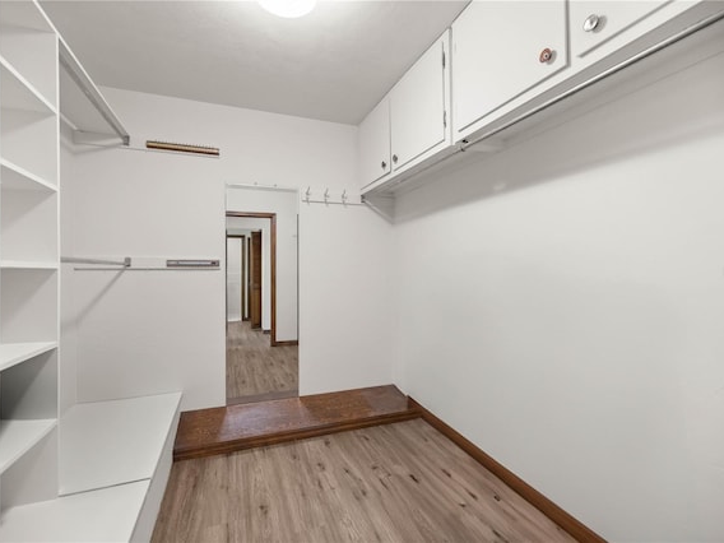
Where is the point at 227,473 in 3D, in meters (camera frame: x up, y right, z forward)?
(-1.21, -0.81, 1.96)

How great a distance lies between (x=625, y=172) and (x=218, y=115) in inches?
108

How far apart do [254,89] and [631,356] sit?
109 inches

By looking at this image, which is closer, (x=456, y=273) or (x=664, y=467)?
(x=664, y=467)

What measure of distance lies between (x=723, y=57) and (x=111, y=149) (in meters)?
3.28

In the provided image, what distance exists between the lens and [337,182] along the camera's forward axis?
3.02 m

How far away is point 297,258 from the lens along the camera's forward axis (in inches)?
114

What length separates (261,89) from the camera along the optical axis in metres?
2.45

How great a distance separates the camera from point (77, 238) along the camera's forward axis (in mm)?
2334

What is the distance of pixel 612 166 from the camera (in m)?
1.36

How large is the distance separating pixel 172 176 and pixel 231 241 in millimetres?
652

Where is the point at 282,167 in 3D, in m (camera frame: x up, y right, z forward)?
(0.90, -0.69, 2.85)

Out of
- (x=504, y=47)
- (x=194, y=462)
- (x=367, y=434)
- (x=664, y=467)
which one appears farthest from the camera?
(x=367, y=434)

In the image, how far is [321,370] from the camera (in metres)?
2.95

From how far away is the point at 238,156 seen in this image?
2717 millimetres

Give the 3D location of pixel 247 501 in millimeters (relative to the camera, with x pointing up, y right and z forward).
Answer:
(-1215, -603, 1728)

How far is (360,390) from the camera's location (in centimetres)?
305

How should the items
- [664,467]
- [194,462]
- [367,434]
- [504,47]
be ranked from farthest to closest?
[367,434], [194,462], [504,47], [664,467]

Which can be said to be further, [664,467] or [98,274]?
[98,274]

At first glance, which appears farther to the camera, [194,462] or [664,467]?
[194,462]

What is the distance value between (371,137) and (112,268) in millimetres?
2244

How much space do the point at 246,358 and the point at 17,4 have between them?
284 centimetres

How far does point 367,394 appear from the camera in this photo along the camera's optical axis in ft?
9.74
